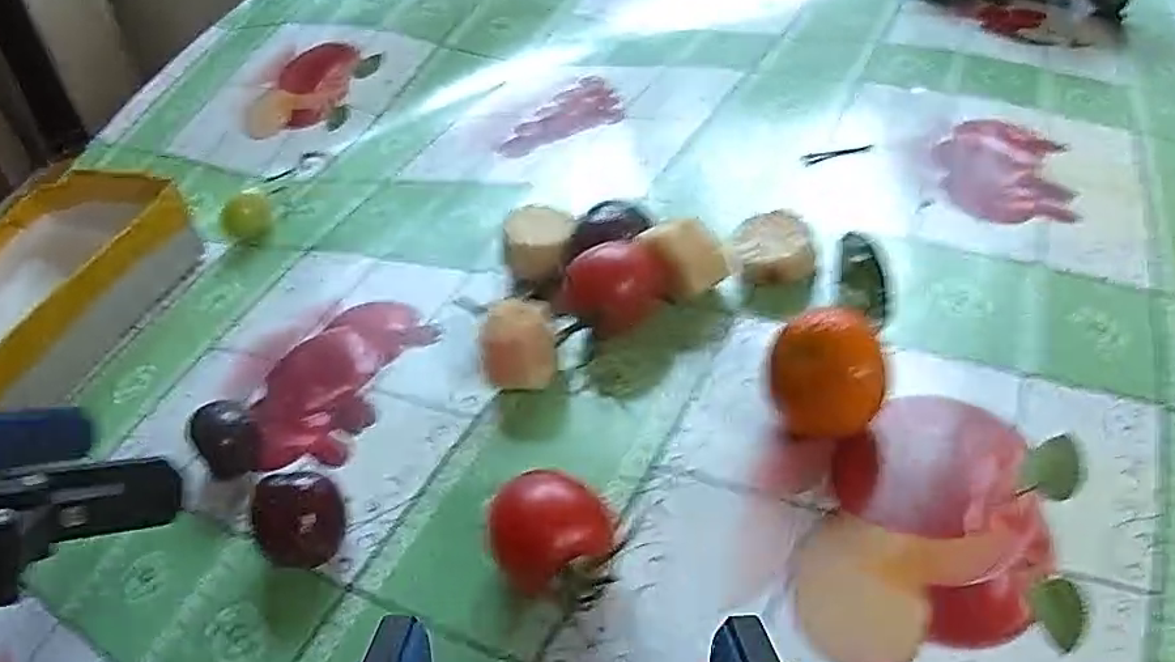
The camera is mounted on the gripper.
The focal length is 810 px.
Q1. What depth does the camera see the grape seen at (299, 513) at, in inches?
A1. 8.5 in.

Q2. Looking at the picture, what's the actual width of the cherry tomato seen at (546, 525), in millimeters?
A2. 31 mm.

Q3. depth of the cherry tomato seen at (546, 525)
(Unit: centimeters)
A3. 18.8 cm.

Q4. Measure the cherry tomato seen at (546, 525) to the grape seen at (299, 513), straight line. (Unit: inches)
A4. 2.9 in.

